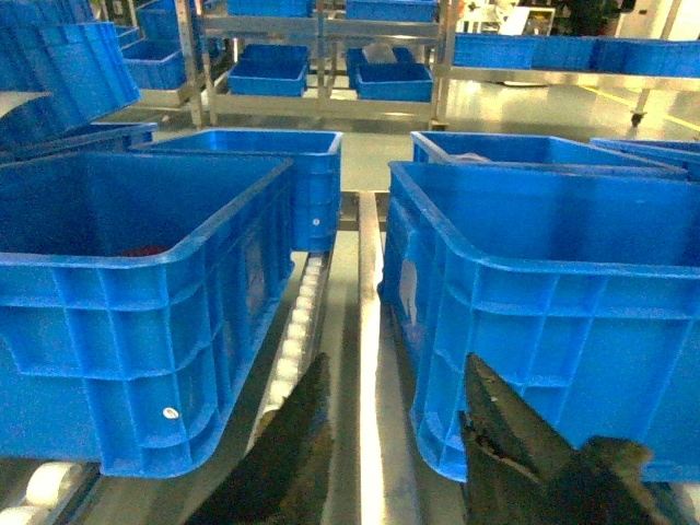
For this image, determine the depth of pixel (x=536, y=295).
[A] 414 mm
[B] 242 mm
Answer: B
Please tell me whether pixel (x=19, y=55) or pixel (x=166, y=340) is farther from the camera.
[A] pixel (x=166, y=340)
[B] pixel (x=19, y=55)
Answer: B
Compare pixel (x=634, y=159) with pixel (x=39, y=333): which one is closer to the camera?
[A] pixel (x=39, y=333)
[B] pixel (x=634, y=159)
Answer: A
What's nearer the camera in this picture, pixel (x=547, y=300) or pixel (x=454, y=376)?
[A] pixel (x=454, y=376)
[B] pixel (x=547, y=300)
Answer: B
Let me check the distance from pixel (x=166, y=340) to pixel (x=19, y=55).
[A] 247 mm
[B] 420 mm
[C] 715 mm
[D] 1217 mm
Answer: C
